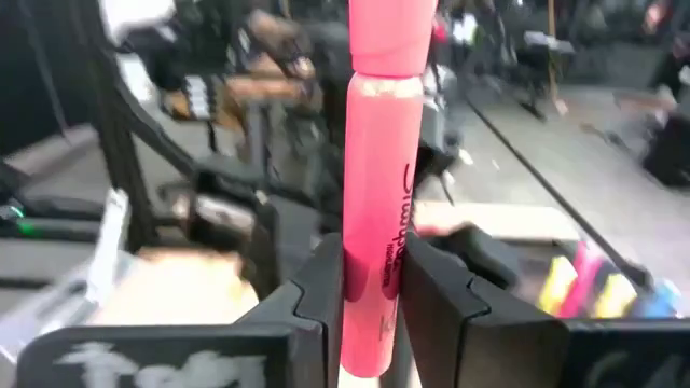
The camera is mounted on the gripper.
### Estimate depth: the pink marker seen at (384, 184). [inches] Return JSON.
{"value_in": 3.1}

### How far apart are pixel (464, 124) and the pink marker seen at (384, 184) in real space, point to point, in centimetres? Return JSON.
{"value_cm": 397.9}

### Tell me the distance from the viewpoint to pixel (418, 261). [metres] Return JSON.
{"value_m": 0.084}

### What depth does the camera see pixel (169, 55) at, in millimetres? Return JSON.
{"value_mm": 1641}

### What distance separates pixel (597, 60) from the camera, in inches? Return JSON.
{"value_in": 173.1}

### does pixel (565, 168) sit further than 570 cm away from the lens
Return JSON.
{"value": false}

